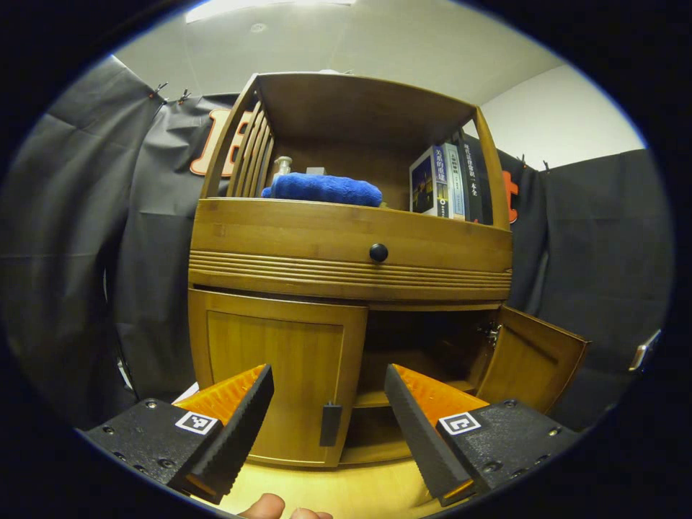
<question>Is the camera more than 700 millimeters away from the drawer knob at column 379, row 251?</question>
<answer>no</answer>
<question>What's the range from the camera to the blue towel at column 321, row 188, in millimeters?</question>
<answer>around 336 millimeters</answer>
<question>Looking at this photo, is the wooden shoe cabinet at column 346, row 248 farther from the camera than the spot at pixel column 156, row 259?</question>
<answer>no</answer>
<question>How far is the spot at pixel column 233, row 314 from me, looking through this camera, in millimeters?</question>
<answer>around 286 millimeters</answer>
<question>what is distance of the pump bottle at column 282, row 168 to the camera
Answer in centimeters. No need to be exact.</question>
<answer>around 54 centimeters</answer>
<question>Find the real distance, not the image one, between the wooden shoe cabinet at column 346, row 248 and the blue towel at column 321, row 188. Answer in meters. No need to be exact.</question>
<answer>around 0.12 meters</answer>
